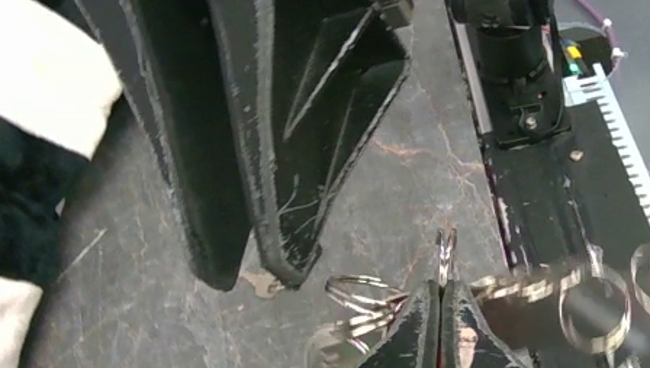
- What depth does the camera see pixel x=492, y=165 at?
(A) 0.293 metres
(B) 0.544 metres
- (B)
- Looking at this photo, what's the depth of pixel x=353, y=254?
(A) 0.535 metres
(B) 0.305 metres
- (A)
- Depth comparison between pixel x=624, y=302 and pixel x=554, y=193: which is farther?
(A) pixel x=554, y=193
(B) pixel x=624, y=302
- (A)
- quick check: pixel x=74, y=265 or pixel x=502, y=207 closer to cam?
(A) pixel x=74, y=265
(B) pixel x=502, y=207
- (B)
